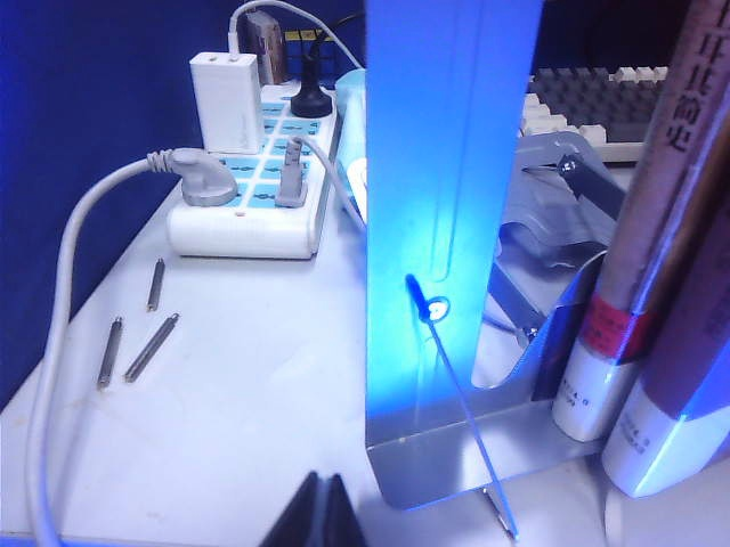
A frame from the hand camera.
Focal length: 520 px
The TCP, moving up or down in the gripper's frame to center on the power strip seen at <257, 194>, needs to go 1.7 inches down.
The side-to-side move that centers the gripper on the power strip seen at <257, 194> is 2.9 inches left.
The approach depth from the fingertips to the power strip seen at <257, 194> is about 10.6 inches.
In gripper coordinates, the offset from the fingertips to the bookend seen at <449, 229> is 1.2 inches right, 0.6 inches up and 3.1 inches forward.
